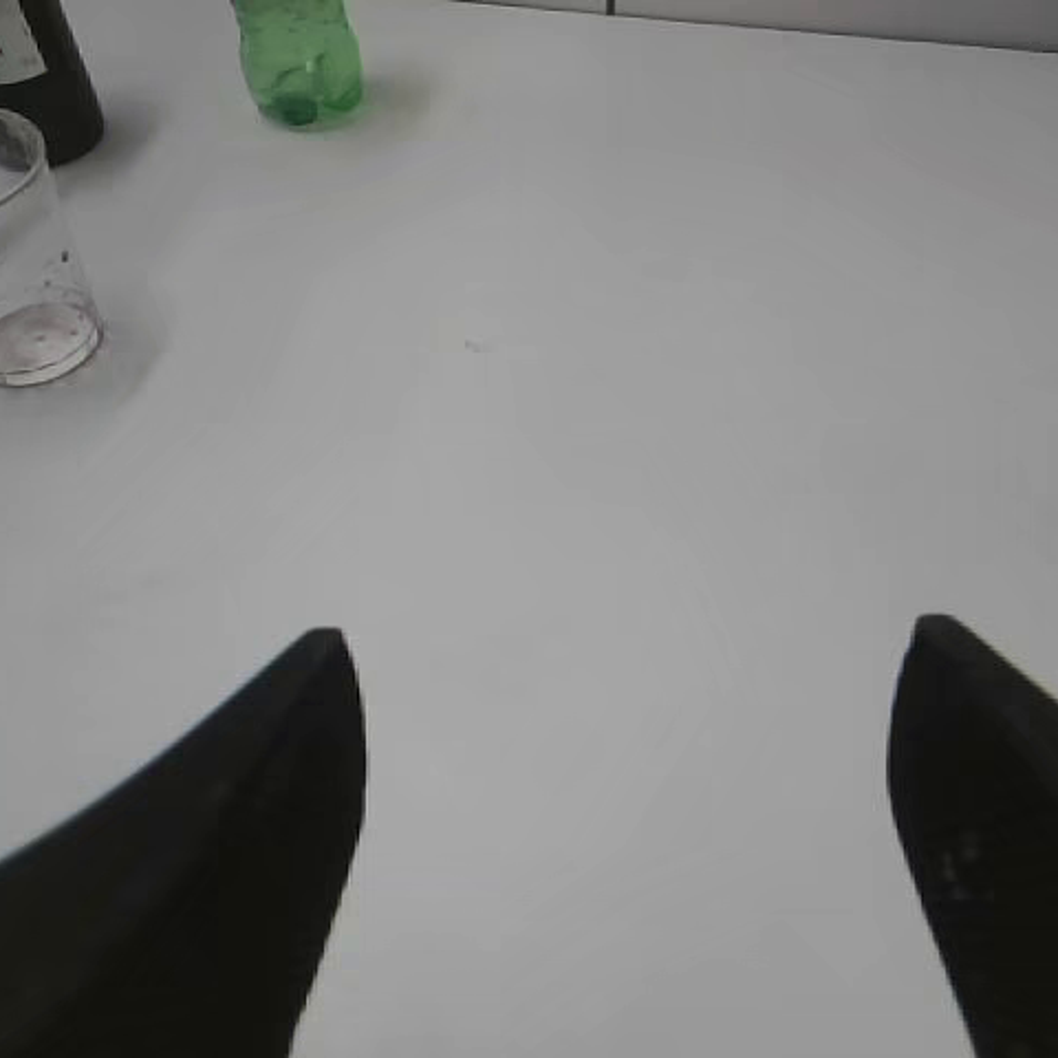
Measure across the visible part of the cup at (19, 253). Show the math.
True span ≈ 10.4 cm
Edges: (19, 115), (19, 386)
Apparent span = 386 − 115 = 271 px
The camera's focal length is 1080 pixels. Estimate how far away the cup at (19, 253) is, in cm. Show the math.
Depth = focal length × true span ÷ apparent span = 1080 × 10.4 ÷ 271 = 41.4 cm
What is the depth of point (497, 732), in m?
0.350
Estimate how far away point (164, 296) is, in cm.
48.0
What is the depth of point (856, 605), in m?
0.385
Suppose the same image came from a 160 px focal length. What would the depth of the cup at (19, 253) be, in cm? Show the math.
Depth = focal length × true span ÷ apparent span = 160 × 10.4 ÷ 271 = 6.1 cm
